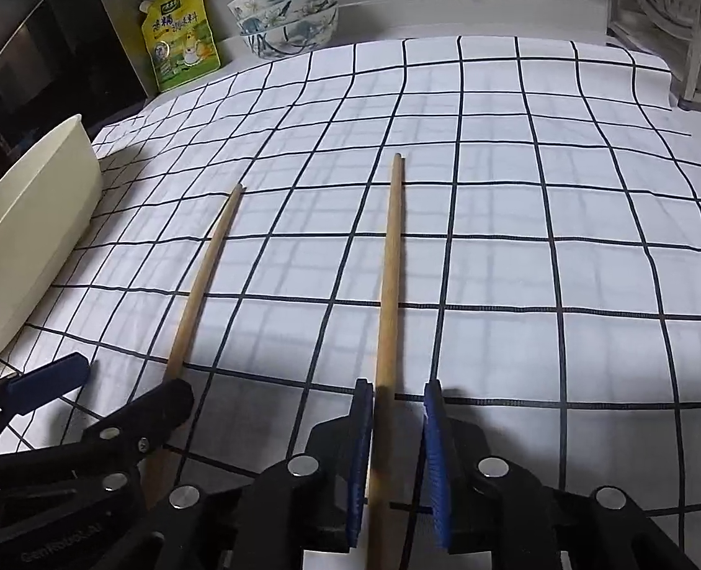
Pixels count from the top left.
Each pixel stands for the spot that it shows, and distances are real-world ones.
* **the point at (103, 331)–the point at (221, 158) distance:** 15.6 cm
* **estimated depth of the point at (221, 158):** 27.4 cm
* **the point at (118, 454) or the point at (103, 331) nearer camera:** the point at (118, 454)
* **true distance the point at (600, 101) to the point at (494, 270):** 19.2 cm
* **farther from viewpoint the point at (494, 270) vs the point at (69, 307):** the point at (69, 307)
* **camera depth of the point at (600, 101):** 21.5 cm
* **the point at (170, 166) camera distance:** 29.6 cm
